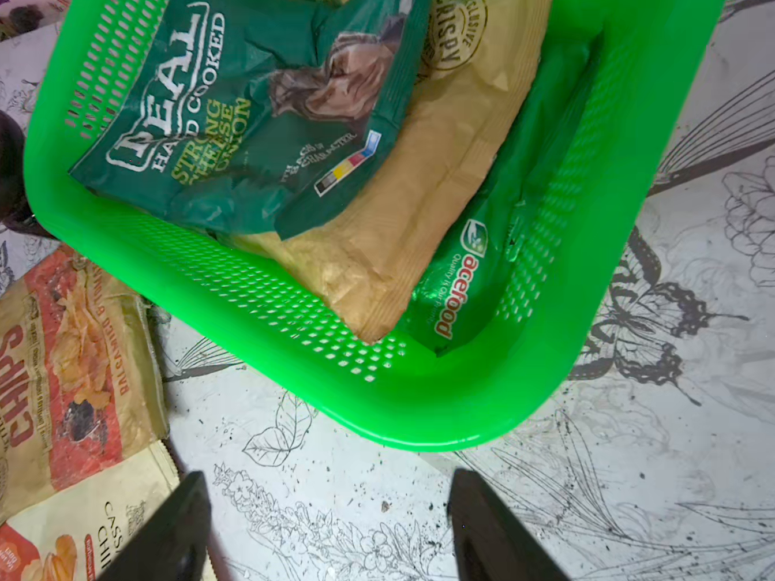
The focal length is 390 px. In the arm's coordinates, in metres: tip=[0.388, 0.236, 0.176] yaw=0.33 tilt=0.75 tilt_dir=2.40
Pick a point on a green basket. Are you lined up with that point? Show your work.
Green basket: at (416, 426)
Going straight down, the gripper lands at: (401, 440)
Gap right in the image ≈ 0.006 m
Gap up in the image ≈ 0.004 m
Image right, in the arm's axes = (cos(yaw), sin(yaw)) = (cos(0.33), sin(0.33)) = (0.946, 0.324)
Image up, in the arm's axes = (-sin(yaw), cos(yaw)) = (-0.324, 0.946)
Move = gap right × image right + gap up × image up = 0.006 × (0.946, 0.324) + 0.004 × (-0.324, 0.946) = (0.004, 0.006) m
New position = tip + move = (0.388, 0.236) + (0.004, 0.006) = (0.392, 0.242) m
Length of the move = √(0.004² + 0.006²) = 0.007 m
Lined up (within 0.02 m)? 0.007 < 0.02, so yes
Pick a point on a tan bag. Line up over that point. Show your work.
Tan bag: at (416, 205)
Going straight down, the gripper lands at: (401, 440)
Gap right in the image ≈ 0.001 m
Gap up in the image ≈ 0.103 m
Image right, in the arm's axes = (cos(yaw), sin(yaw)) = (cos(0.33), sin(0.33)) = (0.946, 0.324)
Image up, in the arm's axes = (-sin(yaw), cos(yaw)) = (-0.324, 0.946)
Move = gap right × image right + gap up × image up = 0.001 × (0.946, 0.324) + 0.103 × (-0.324, 0.946) = (-0.032, 0.098) m
New position = tip + move = (0.388, 0.236) + (-0.032, 0.098) = (0.356, 0.334) m
Length of the move = √((-0.032)² + 0.098²) = 0.103 m
Lined up to begin with (within 0.02 m)? 0.103 ≥ 0.02, so no
